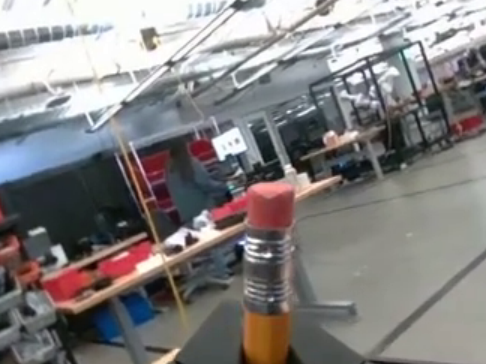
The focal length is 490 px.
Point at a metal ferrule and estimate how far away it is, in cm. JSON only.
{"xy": [267, 262], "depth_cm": 7.4}
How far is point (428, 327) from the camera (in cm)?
209.7
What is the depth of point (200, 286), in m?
4.300
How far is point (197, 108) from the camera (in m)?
4.921
